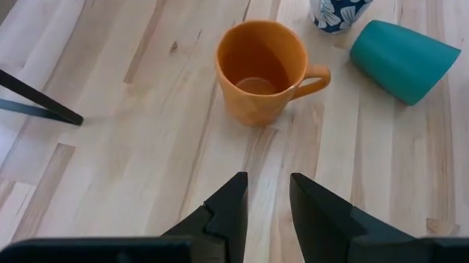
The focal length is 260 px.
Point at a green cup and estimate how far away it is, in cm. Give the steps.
Location: (407, 59)
Endpoints: (362, 30), (438, 80)
Size in pixels = √((438 − 362)² + (80 − 30)²) = 91 px
Actual size ≈ 10.1 cm
Distance = focal length × actual size / size in pixels = 260 × 10.1 / 91 = 28.9 cm
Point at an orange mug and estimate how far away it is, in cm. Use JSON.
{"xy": [264, 69], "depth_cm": 32.2}
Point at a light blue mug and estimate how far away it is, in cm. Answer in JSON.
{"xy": [338, 5], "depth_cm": 32.1}
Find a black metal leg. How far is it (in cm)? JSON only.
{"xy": [55, 112], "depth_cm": 27.2}
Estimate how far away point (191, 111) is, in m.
0.329
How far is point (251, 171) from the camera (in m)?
0.309
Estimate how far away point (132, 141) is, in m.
0.314
